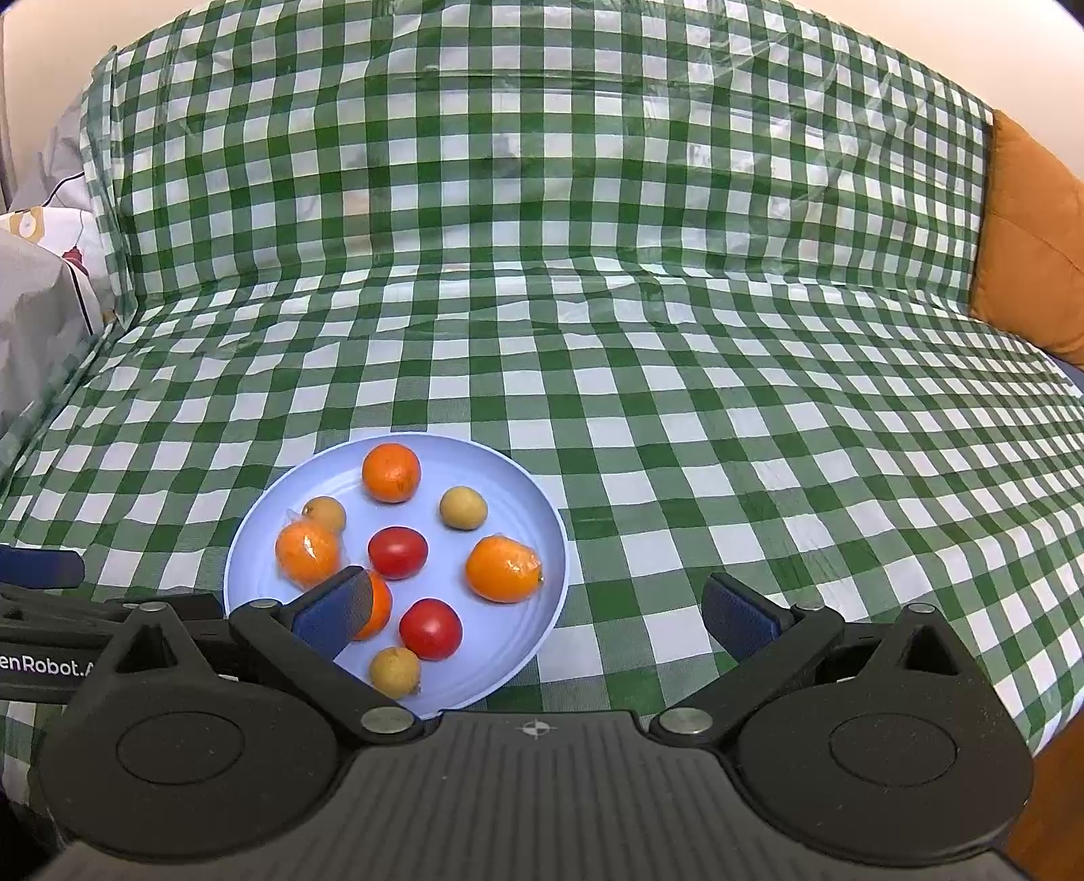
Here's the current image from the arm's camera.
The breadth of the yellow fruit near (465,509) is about 3 centimetres.
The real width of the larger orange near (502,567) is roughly 4 centimetres.
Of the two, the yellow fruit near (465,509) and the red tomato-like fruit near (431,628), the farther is the yellow fruit.
